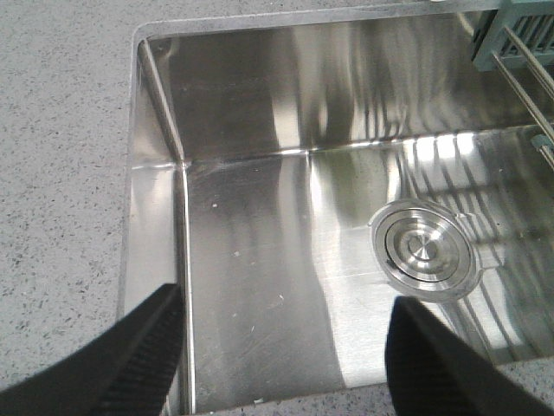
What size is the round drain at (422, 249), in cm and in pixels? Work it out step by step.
Physical size ~ 12.9 cm
Opposite edges: (398, 201), (447, 299)
Size in the image = sqrt((447 - 398)**2 + (299 - 201)**2) = 110 px
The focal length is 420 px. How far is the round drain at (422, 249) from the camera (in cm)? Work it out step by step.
Depth = focal length * physical size / size in the image = 420 * 12.9 / 110 = 49.3 cm
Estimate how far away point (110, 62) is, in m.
0.366
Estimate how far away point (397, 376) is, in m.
0.103
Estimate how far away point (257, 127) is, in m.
0.527
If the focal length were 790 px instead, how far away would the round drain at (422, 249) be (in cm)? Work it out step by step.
Depth = focal length * physical size / size in the image = 790 * 12.9 / 110 = 92.6 cm
